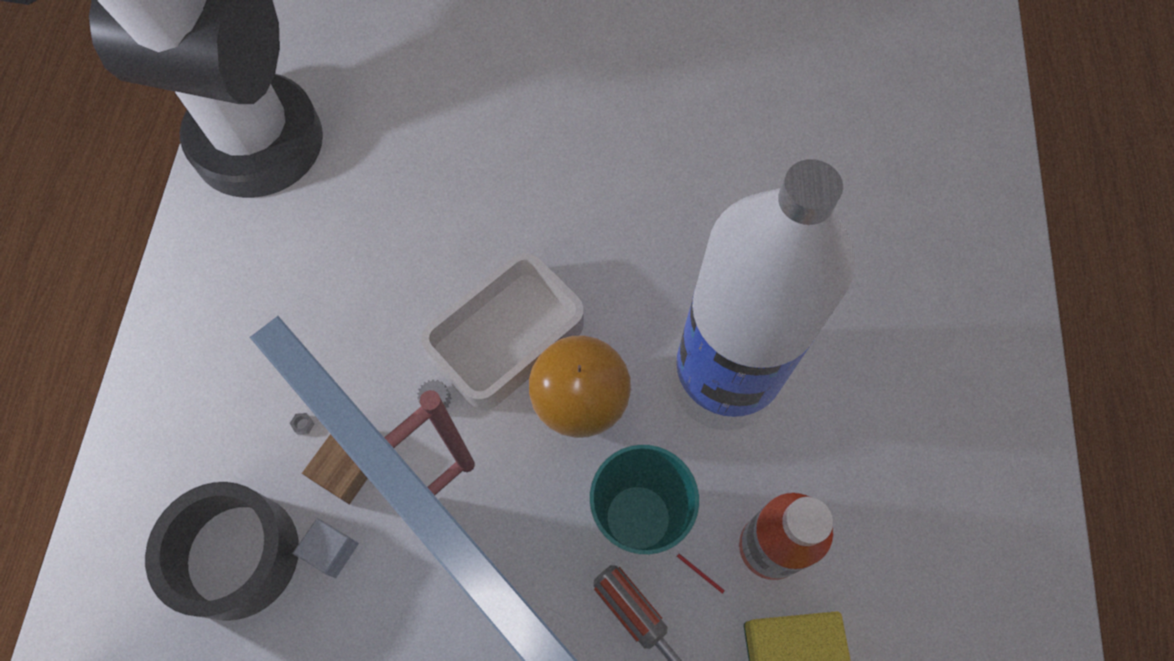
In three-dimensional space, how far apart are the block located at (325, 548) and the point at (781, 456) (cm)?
36.7
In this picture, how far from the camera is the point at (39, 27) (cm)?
181.2
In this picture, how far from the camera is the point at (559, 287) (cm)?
71.6
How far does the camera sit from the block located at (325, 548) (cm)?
63.6
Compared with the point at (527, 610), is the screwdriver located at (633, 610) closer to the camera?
nope
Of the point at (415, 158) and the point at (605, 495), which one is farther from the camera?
point at (415, 158)
